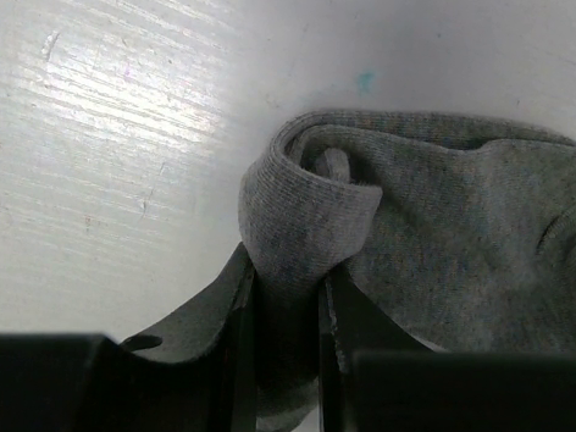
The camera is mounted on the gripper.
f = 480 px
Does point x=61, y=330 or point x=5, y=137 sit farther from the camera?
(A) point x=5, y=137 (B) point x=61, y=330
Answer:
B
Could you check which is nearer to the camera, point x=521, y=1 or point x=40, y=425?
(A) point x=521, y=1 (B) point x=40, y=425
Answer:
B
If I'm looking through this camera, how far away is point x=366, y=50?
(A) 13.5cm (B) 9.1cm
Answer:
A
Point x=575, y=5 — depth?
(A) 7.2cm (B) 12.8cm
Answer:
B
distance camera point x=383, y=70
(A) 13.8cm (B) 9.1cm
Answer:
A
